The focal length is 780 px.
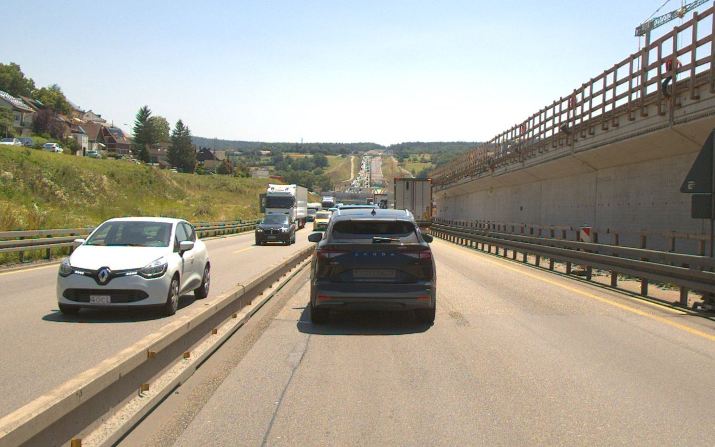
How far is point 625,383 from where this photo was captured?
725cm

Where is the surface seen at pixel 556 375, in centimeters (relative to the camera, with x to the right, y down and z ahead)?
(195, 142, 760)

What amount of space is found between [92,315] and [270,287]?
390 centimetres

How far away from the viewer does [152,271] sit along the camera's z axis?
12294 millimetres

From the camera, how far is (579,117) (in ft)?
96.8

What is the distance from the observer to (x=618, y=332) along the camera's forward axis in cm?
1042

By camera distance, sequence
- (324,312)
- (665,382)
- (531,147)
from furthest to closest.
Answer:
1. (531,147)
2. (324,312)
3. (665,382)

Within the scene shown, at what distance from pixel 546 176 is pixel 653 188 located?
14360 mm

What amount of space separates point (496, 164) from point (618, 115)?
2294cm

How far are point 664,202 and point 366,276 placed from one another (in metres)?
16.9

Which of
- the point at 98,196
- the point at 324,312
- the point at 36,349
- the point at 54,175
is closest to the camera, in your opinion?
the point at 36,349

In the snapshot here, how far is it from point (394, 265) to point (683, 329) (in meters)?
4.22

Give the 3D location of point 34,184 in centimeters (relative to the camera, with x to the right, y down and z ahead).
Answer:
(-2190, -249, 5340)

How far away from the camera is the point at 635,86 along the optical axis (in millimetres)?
23906

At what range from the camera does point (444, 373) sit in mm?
7596

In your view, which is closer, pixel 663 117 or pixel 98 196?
pixel 663 117

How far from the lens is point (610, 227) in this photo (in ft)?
97.3

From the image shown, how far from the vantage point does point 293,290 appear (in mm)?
16235

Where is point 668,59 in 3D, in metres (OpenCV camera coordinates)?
(8.60, -4.33, 21.36)

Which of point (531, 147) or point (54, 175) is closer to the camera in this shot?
point (531, 147)

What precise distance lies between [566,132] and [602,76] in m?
4.18

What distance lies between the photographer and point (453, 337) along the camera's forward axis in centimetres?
1006

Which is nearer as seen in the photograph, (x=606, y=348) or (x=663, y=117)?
(x=606, y=348)
